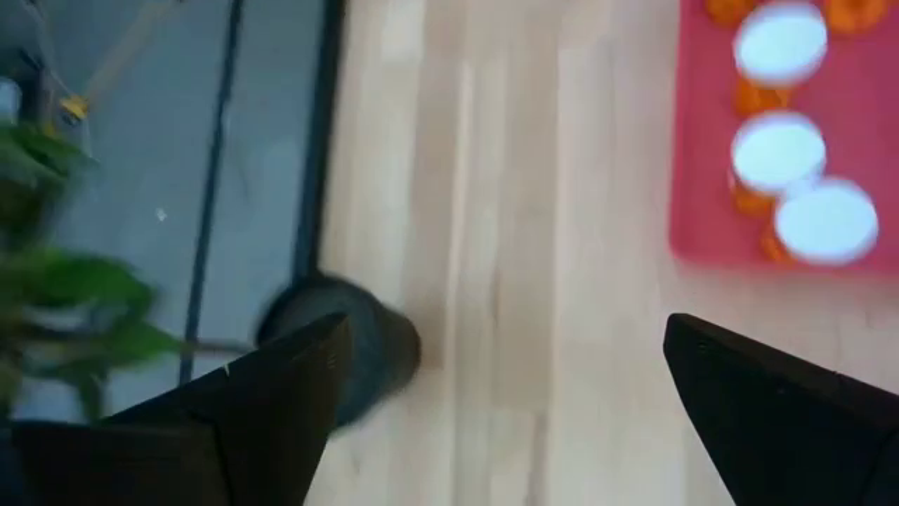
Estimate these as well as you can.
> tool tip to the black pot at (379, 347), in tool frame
Left 2.4 inches, then down 4.3 inches, then forward 6.9 inches
